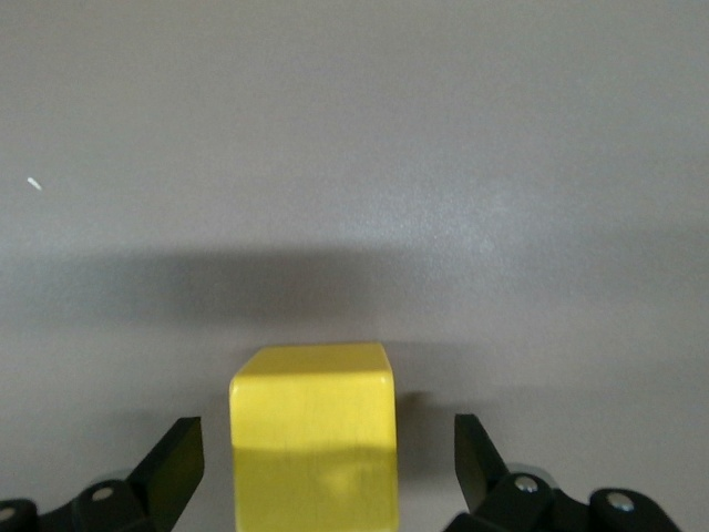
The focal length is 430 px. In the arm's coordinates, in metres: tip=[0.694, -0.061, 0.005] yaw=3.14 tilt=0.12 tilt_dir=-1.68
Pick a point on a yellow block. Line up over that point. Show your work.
Yellow block: at (314, 426)
Going straight down, the gripper lands at: (329, 423)
Error right in the image ≈ -0.002 m
Error up in the image ≈ 0.013 m
Image right, in the arm's axes = (cos(yaw), sin(yaw)) = (cos(3.14), sin(3.14)) = (-1.000, 0.002)
Image up, in the arm's axes = (-sin(yaw), cos(yaw)) = (-0.002, -1.000)
Move = error right × image right + error up × image up = -0.002 × (-1.000, 0.002) + 0.013 × (-0.002, -1.000) = (0.002, -0.013) m
Target = tip + move = (0.694, -0.061) + (0.002, -0.013) = (0.696, -0.074) m
Distance to move = √(0.002² + (-0.013)²) = 0.013 m
Already lined up (within 0.02 m)? 0.013 < 0.02, so yes
